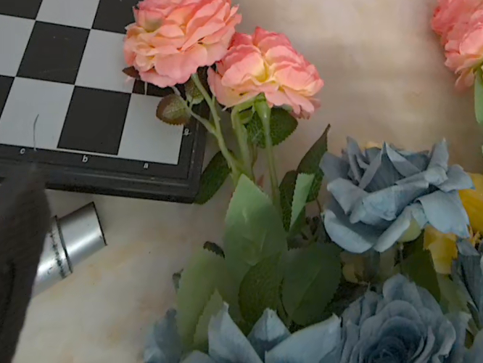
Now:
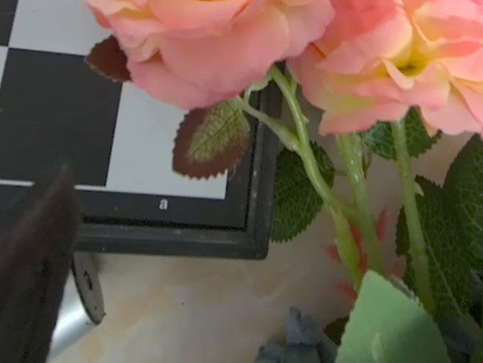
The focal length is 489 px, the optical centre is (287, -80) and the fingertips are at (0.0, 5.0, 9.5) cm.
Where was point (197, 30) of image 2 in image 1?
[168, 51]
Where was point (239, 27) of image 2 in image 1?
[185, 50]
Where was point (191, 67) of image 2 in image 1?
[165, 69]
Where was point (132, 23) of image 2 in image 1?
[143, 50]
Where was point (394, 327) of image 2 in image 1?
[254, 207]
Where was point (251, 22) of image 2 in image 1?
[190, 49]
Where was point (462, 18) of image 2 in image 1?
[284, 55]
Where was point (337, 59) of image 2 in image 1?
[229, 76]
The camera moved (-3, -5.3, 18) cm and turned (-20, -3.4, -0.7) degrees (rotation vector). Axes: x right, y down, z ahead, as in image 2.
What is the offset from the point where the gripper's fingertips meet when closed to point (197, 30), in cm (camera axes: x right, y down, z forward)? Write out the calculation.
In image 1: (168, 51)
Lens distortion: small, but non-square pixels can throw off triangulation
Estimated depth ≈ 10.6 cm
Right of the camera ≈ -1.9 cm
Down from the camera ≈ 2.2 cm
From the fingertips = (right, down, depth) - fingertips = (-1.9, 2.2, 10.6) - (0.0, 5.0, 9.5) = (-1.9, -2.8, 1.1) cm
Between the fingers? no
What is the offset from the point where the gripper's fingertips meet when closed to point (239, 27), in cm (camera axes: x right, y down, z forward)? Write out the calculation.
In image 1: (185, 50)
Lens distortion: small, but non-square pixels can throw off triangulation
Estimated depth ≈ 10.9 cm
Right of the camera ≈ -1.1 cm
Down from the camera ≈ 2.2 cm
From the fingertips = (right, down, depth) - fingertips = (-1.1, 2.2, 10.9) - (0.0, 5.0, 9.5) = (-1.1, -2.8, 1.4) cm
Between the fingers? no
